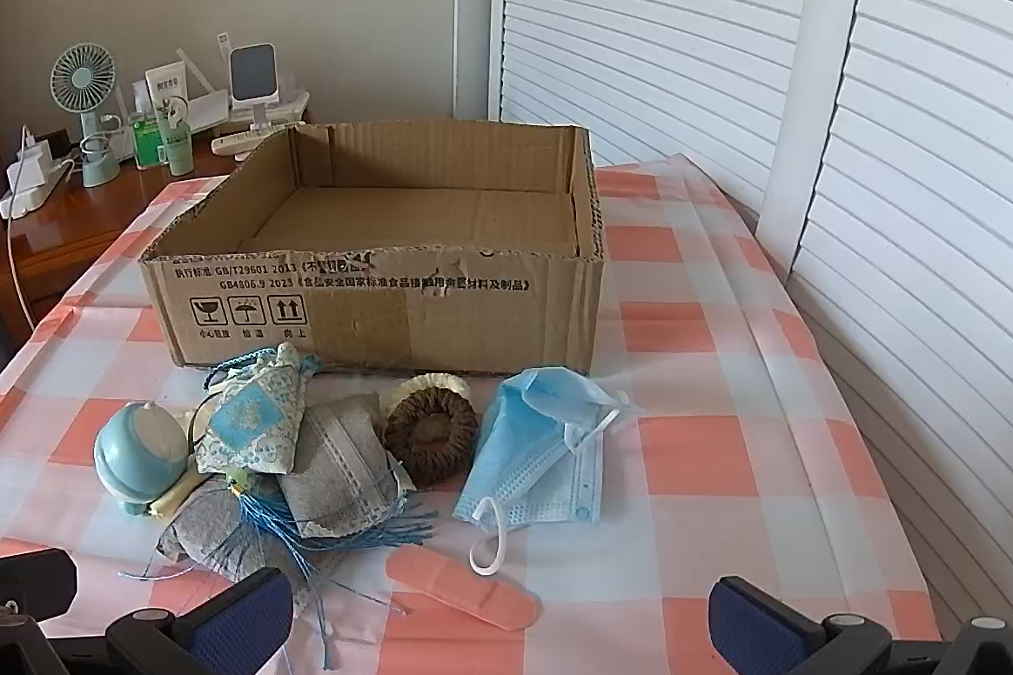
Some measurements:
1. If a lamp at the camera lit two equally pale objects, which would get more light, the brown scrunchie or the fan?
the brown scrunchie
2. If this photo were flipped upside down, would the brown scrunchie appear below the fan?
no
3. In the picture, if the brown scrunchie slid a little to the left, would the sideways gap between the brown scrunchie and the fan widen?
no
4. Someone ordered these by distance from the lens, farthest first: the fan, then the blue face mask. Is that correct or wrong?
correct
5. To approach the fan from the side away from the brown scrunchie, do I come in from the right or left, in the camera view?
left
